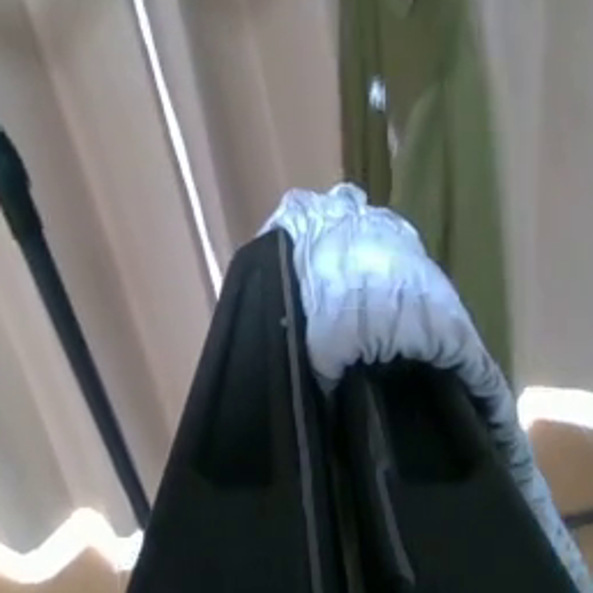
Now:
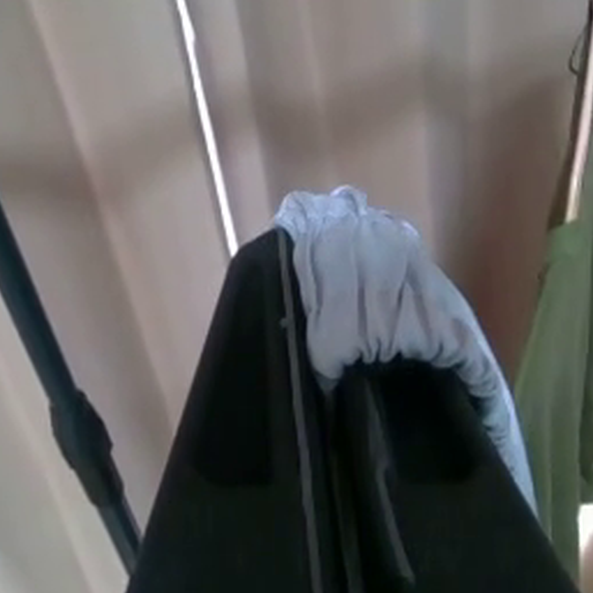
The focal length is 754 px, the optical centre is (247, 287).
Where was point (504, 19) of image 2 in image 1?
out of view
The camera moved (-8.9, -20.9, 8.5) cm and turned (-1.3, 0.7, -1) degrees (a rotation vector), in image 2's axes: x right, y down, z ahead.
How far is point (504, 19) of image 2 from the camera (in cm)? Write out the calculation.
Match in image 1: out of view, so can't triangulate
Depth by eye ≈ 58.6 cm
